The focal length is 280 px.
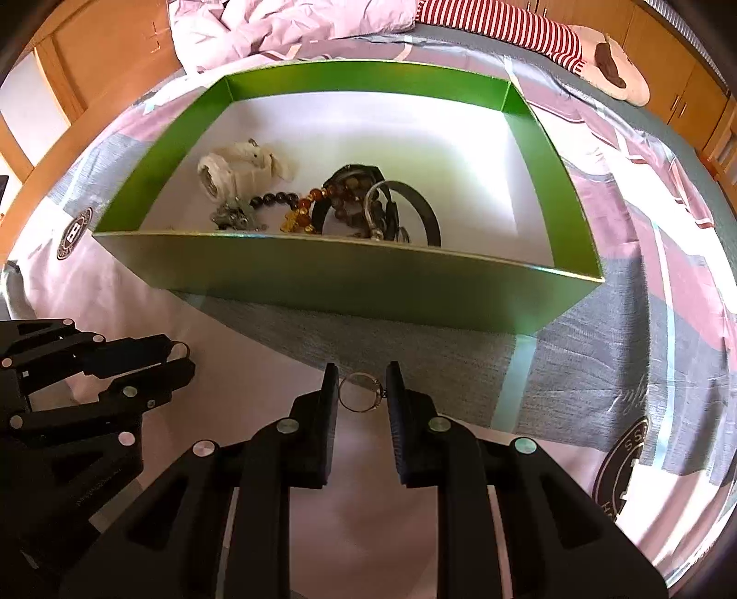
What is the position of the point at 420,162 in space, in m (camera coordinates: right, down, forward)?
(0.047, -0.114, 0.213)

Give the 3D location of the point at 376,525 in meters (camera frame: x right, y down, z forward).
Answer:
(0.006, 0.116, 0.112)

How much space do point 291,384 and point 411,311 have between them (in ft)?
0.24

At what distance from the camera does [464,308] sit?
0.13 meters

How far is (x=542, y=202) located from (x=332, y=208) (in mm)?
140

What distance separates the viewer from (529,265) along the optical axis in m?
0.09

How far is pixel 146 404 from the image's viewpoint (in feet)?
0.30

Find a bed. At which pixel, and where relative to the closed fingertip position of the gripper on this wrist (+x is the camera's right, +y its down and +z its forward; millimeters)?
(599, 322), offset (166, -20, 22)

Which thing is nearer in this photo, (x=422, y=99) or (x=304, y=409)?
(x=304, y=409)

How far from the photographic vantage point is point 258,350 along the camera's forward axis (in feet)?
0.50

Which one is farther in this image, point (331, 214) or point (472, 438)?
point (331, 214)

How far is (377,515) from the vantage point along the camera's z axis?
11.4 cm

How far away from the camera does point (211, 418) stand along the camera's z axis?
13.6 centimetres

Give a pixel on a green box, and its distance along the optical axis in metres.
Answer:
(368,281), 0.118 metres

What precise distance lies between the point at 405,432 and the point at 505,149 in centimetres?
23.7

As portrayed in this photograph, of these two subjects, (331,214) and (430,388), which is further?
(331,214)

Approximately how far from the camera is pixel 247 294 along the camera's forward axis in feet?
0.50

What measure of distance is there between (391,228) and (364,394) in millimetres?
93

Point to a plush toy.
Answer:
(612, 69)

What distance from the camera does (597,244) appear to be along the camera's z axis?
177mm
